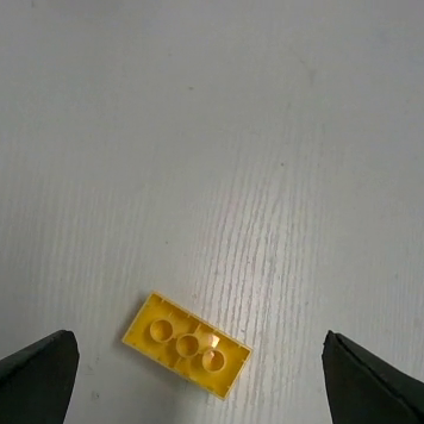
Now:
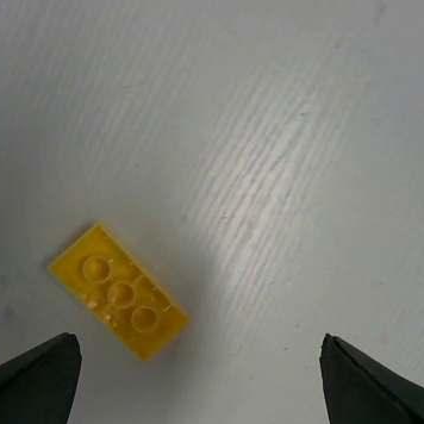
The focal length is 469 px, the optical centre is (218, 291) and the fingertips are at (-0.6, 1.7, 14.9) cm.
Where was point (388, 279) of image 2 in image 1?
[400, 269]
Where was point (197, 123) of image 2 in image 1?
[203, 195]
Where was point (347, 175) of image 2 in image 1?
[334, 198]
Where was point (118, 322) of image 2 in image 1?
[191, 370]
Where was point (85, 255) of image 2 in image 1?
[149, 321]
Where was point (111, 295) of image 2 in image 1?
[179, 348]
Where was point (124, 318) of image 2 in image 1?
[196, 365]
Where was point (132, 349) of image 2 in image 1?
[210, 390]
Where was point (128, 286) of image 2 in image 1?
[191, 336]
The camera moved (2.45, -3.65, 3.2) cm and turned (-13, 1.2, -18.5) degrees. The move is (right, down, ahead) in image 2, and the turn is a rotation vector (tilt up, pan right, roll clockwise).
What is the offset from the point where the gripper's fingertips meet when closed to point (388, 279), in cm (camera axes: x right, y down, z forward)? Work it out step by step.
Match in image 1: (400, 269)
Lens distortion: small
With the camera's turn undone = (400, 269) rotated by (13, -1.2, 18.5) degrees = (408, 221)
Shift in y = 221 - 279 = -58 px
Pixels from centre = 221 - 291 = -70 px
Depth = (focal length · move down - pixels from centre · move ahead) / shift = (469 · (-3.65) - (-70) · 3.2) / (-58) = (-1711.85 - (-224)) / (-58) = -1487.85 / (-58) = 25.7 cm
Right of the camera = (x - centre x) · depth / focal length = (388 - 218) · 25.7 / 469 = 9.3 cm
Down from the camera = (y - centre y) · depth / focal length = (279 - 291) · 25.7 / 469 = -0.7 cm
From the fingertips = (right, down, depth) - fingertips = (9.3, -0.7, 25.7) - (-0.6, 1.7, 14.9) = (9.9, -2.4, 10.8) cm
Between the fingers? no
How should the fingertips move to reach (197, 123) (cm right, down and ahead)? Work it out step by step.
Match in image 1: (203, 195)
Lens distortion: small
With the camera's turn undone = (203, 195) rotated by (13, -1.2, 18.5) degrees = (243, 77)
Shift in x = 243 - 197 = 46 px
Pixels from centre = 243 - 218 = 25 px
Depth = (focal length · move right - pixels from centre · move ahead) / shift = (469 · 2.45 - 25 · 3.2) / 46 = (1149.05 - 80) / 46 = 1069.05 / 46 = 23.2 cm
Right of the camera = (x - centre x) · depth / focal length = (197 - 218) · 23.2 / 469 = -1.0 cm
Down from the camera = (y - centre y) · depth / focal length = (123 - 291) · 23.2 / 469 = -8.3 cm
From the fingertips = (right, down, depth) - fingertips = (-1.0, -8.3, 23.2) - (-0.6, 1.7, 14.9) = (-0.4, -10.0, 8.3) cm
Between the fingers? no
